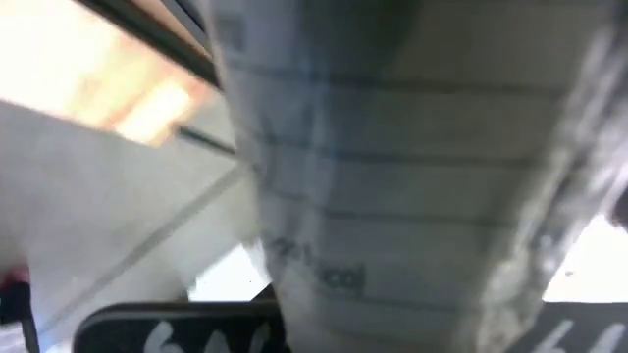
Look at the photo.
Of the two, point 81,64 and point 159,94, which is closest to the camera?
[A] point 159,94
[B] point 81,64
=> B
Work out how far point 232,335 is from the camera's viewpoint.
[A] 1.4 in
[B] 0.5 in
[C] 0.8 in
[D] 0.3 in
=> A
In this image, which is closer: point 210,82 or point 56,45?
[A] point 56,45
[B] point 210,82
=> A
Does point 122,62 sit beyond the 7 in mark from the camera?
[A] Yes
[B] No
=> A
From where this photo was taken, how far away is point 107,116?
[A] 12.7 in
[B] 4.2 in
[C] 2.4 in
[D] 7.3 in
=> A
